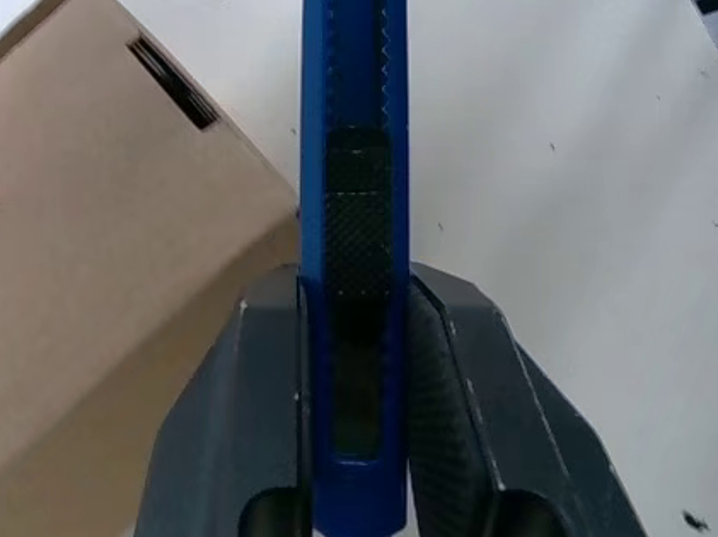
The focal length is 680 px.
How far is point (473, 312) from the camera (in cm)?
7.7
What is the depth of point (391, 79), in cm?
9.3
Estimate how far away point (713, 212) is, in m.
0.157
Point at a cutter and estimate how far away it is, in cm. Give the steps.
Pixel: (353, 159)
Endpoints: (301, 191), (408, 191)
Apparent span = 408 − 301 = 107 px
Actual span ≈ 1.5 cm
Depth = focal length × actual span / apparent span = 680 × 1.5 / 107 = 9.5 cm
